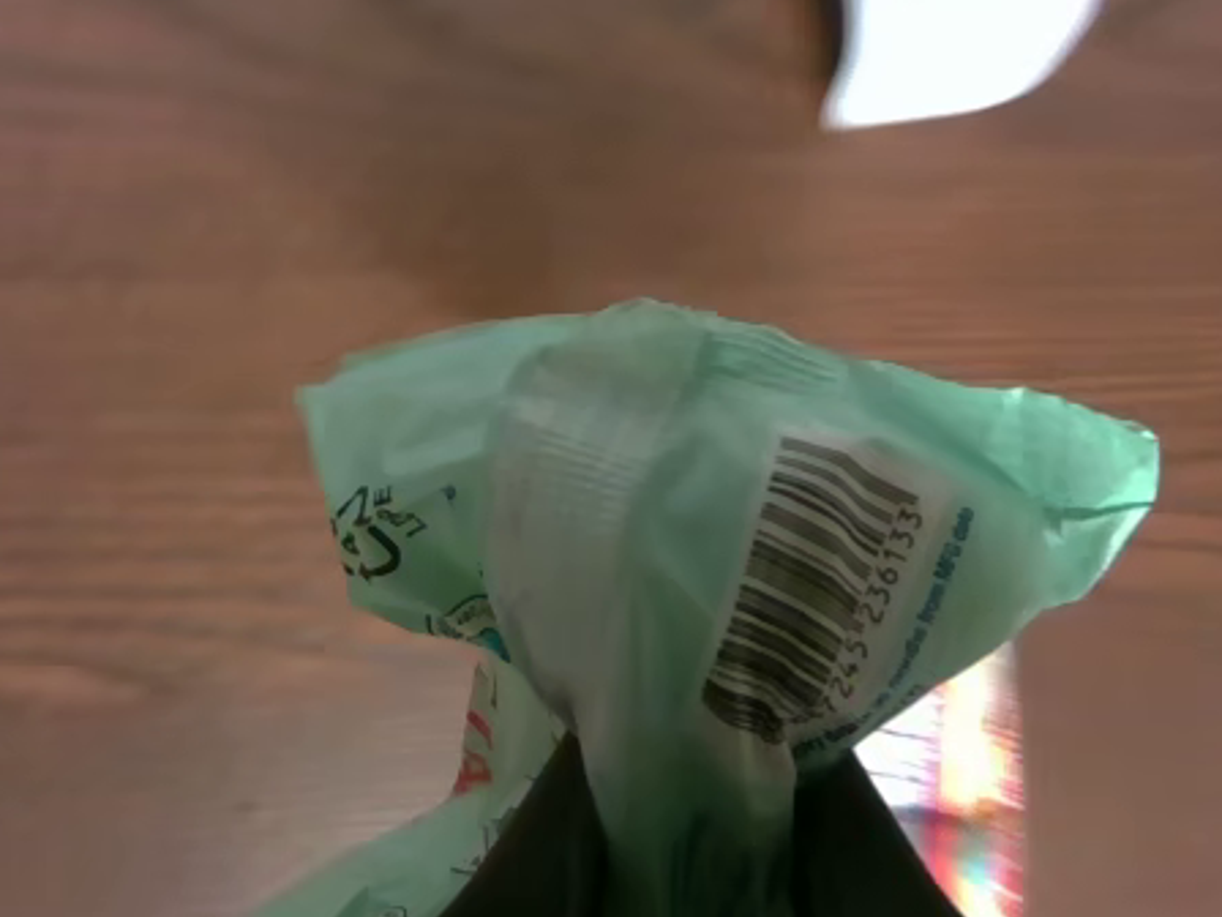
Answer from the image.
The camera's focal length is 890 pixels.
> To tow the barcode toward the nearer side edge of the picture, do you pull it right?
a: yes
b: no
a: yes
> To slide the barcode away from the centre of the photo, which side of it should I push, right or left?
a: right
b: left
b: left
